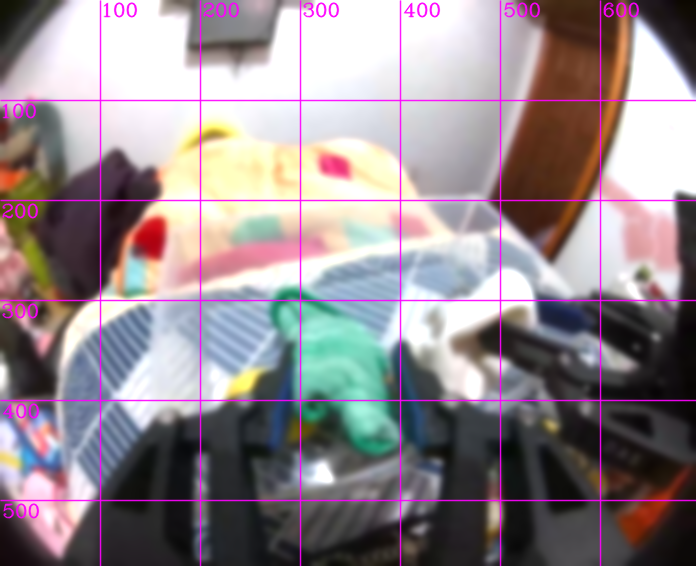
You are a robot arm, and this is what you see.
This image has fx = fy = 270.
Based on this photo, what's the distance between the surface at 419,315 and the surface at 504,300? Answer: Measured point to point, the surface at 419,315 and the surface at 504,300 are 0.094 m apart.
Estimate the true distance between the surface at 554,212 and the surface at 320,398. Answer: The distance from the surface at 554,212 to the surface at 320,398 is 2.167 m.
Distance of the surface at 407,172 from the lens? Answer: The distance between the lens and the surface at 407,172 is 1.722 m.
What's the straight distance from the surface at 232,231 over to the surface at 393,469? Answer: The surface at 232,231 and the surface at 393,469 sit about 0.161 m from each other.
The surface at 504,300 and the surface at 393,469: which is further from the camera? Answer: Checking the surface at 504,300 against the surface at 393,469, the farther from the camera turns out to be the surface at 504,300.
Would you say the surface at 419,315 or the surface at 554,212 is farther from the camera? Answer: Seen from the camera, of the surface at 419,315 and the surface at 554,212 the further one is the surface at 554,212.
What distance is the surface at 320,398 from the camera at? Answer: By my estimate, the surface at 320,398 is 0.094 m from the camera.
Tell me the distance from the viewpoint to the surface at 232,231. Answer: The surface at 232,231 is at a depth of 0.164 m.
